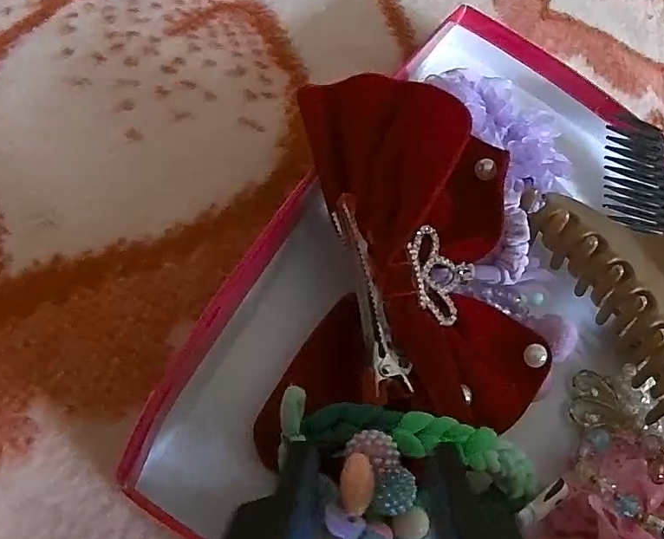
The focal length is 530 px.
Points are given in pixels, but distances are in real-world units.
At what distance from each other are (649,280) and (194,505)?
0.174 m

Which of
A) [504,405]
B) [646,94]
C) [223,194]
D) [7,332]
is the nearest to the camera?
[7,332]

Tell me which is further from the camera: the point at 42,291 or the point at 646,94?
the point at 646,94

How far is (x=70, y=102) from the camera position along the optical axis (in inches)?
7.36

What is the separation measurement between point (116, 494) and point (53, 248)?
78 mm

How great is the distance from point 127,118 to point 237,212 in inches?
2.41

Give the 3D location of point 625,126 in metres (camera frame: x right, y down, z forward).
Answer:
(0.152, -0.079, 0.244)

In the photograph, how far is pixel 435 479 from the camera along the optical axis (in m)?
0.105

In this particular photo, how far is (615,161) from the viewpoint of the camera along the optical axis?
0.244m

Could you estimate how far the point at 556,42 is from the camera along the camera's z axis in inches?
12.91

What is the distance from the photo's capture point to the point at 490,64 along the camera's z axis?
0.273 meters

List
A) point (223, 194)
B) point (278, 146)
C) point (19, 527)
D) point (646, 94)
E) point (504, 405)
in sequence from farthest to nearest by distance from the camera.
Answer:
1. point (646, 94)
2. point (278, 146)
3. point (223, 194)
4. point (504, 405)
5. point (19, 527)

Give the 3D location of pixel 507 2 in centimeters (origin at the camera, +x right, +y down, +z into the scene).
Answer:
(12.0, -19.3, 33.2)

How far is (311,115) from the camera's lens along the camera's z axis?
0.159m

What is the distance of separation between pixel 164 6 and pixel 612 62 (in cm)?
30.8

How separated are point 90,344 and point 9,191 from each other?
67mm

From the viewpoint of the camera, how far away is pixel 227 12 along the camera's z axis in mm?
248

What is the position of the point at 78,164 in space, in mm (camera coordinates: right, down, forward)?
(-89, -38, 172)

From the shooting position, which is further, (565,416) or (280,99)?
(280,99)

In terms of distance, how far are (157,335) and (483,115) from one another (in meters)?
0.151

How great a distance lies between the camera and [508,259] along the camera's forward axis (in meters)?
0.175

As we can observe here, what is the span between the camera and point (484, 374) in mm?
151
